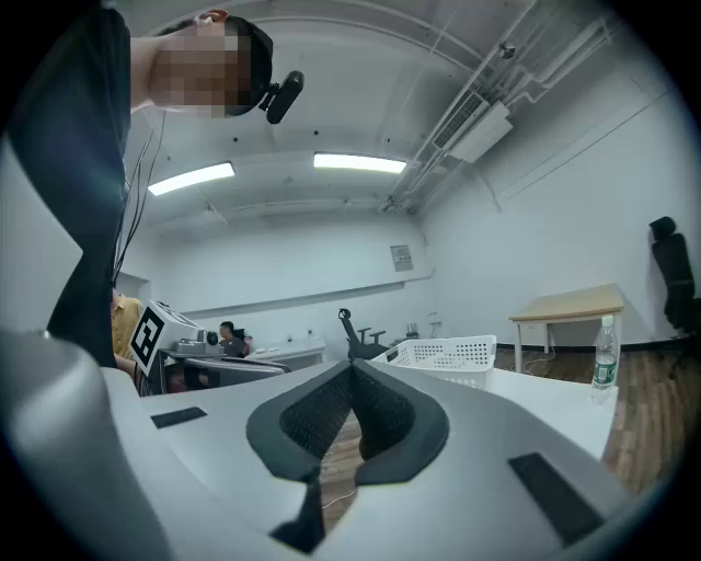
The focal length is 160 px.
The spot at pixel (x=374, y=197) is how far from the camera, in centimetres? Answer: about 294.9 centimetres
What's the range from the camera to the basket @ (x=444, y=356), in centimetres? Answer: about 54.8 centimetres
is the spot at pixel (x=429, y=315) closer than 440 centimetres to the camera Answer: yep
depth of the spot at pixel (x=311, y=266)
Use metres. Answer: about 2.922 metres
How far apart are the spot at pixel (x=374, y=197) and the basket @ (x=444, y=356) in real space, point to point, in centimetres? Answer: about 303.7 centimetres
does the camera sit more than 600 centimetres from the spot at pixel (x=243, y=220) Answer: nope
